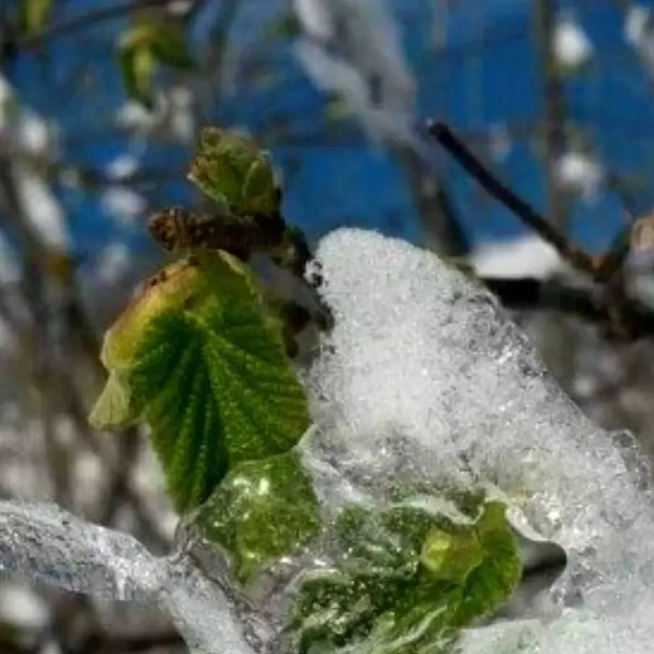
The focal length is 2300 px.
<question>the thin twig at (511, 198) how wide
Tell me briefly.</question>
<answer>It's about 0.1 inches across.</answer>
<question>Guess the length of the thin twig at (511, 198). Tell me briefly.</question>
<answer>Around 1.3 inches, longest side.</answer>
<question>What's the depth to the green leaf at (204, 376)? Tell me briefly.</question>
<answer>Around 10.7 inches.</answer>
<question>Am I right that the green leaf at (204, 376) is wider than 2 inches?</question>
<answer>No.</answer>
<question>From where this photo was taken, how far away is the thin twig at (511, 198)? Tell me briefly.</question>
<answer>I'd estimate 13.3 inches.</answer>
